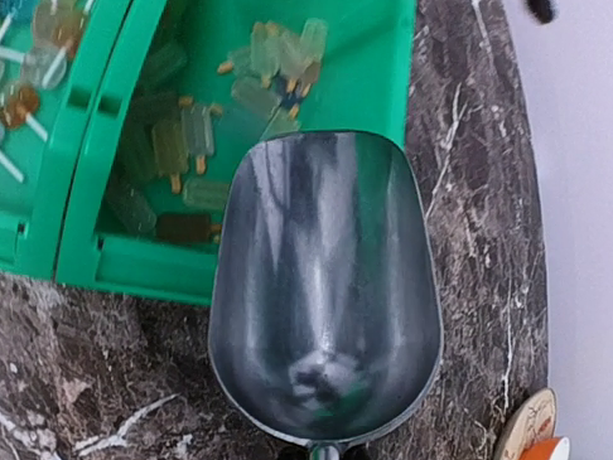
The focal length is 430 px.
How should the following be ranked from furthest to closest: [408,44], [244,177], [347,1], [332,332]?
[347,1]
[408,44]
[244,177]
[332,332]

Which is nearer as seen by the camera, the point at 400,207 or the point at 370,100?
the point at 400,207

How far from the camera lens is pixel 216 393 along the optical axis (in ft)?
0.838

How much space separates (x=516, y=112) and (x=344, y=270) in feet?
1.626

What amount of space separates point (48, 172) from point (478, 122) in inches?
16.90

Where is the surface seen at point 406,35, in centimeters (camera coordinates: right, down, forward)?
(4.7, -9.2, 18.6)

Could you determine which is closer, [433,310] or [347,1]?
[433,310]

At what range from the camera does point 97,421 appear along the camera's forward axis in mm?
208

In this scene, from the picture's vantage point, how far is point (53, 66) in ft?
0.532

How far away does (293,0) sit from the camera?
214 mm

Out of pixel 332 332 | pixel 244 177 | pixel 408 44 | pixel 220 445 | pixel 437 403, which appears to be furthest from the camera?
pixel 437 403

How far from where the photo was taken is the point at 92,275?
14.5 centimetres

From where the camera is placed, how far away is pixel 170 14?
0.196 meters

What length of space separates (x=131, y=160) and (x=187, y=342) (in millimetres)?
114

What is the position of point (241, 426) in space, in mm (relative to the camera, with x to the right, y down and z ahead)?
(-44, 131, 266)

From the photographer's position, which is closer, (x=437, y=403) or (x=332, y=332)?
(x=332, y=332)

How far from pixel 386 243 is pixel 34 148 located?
0.156m

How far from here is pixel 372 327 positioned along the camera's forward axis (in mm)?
97

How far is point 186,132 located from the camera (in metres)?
0.204

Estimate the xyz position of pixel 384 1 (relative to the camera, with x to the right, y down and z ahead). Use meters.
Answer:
(0.039, -0.117, 0.198)

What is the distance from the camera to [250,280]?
103 mm

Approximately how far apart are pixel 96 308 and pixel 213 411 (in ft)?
0.329

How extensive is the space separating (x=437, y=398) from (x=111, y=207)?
1.170 ft
